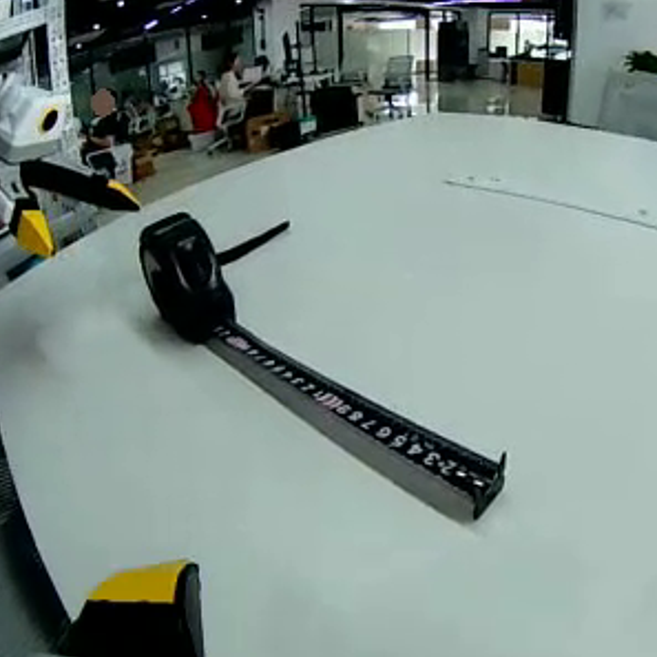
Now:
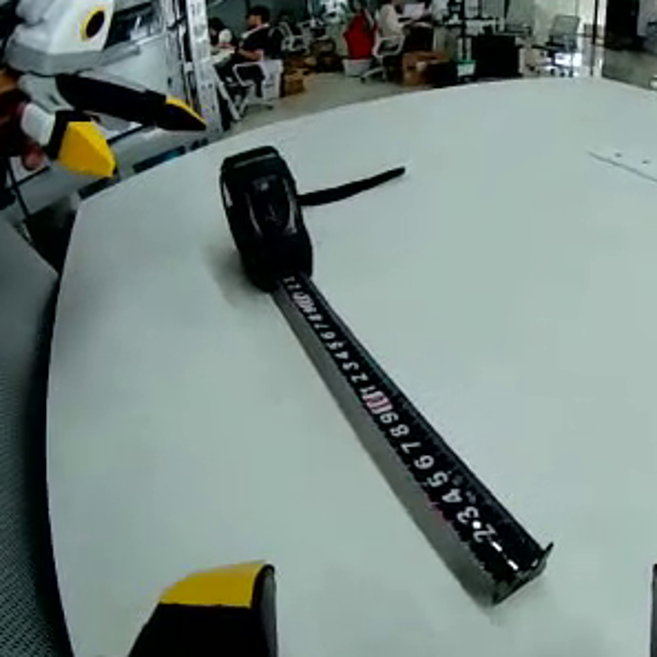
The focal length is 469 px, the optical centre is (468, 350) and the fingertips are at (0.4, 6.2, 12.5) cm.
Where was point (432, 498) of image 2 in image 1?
[401, 454]
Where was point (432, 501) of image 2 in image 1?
[402, 456]
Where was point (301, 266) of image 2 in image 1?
[227, 315]
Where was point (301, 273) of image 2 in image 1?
[228, 320]
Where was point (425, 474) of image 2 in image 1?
[388, 440]
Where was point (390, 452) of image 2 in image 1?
[354, 433]
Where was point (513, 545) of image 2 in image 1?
[474, 469]
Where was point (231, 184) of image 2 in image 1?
[155, 250]
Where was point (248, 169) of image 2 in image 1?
[169, 234]
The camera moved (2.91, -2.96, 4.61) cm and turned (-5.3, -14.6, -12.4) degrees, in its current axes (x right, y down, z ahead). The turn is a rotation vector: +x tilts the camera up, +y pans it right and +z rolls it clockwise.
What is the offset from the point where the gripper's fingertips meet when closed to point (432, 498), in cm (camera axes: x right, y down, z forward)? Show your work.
Same point in image 1: (401, 454)
Lens distortion: small
With the camera's turn undone = (401, 454) rotated by (5.3, 14.6, 12.4) degrees = (505, 405)
Shift in y = 405 - 498 = -93 px
Pixels from centre = 405 - 350 = 55 px
Depth = (focal length * move down - pixels from centre * move ahead) / shift = (469 * (-2.96) - 55 * 4.61) / (-93) = (-1388.24 - 253.55) / (-93) = -1641.79 / (-93) = 17.7 cm
Right of the camera ~ -1.4 cm
Down from the camera ~ 5.8 cm
From the fingertips = (right, down, depth) - fingertips = (-1.4, 5.8, 17.7) - (0.4, 6.2, 12.5) = (-1.8, -0.4, 5.2) cm
Would closing now pinch that exact spot? no
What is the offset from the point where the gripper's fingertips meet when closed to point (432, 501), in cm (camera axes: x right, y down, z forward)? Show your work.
Same point in image 1: (402, 456)
Lens distortion: small
With the camera's turn undone = (402, 456) rotated by (5.3, 14.6, 12.4) degrees = (505, 407)
Shift in y = 407 - 501 = -94 px
Pixels from centre = 407 - 350 = 57 px
Depth = (focal length * move down - pixels from centre * move ahead) / shift = (469 * (-2.96) - 57 * 4.61) / (-94) = (-1388.24 - 262.77) / (-94) = -1651.01 / (-94) = 17.6 cm
Right of the camera ~ -1.4 cm
Down from the camera ~ 5.9 cm
From the fingertips = (right, down, depth) - fingertips = (-1.4, 5.9, 17.6) - (0.4, 6.2, 12.5) = (-1.8, -0.3, 5.1) cm
Would closing now pinch that exact spot? no
